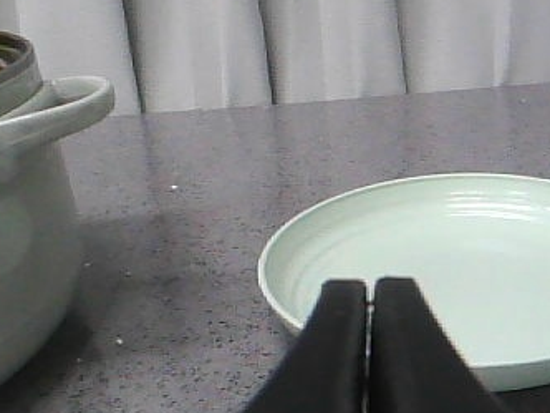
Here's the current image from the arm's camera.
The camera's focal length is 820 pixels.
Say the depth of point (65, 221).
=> 39.4 centimeters
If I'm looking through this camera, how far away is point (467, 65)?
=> 78.4 centimeters
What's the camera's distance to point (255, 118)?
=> 76.0 centimeters
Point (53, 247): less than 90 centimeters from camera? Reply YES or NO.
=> YES
